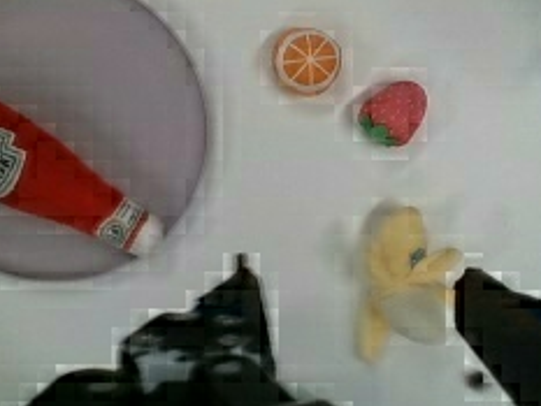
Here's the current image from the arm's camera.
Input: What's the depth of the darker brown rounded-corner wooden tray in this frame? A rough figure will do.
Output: not in view
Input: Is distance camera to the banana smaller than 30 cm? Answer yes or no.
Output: no
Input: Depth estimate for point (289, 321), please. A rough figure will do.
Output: 60 cm
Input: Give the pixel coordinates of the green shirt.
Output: not in the image
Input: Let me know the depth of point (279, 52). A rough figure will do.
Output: 59 cm
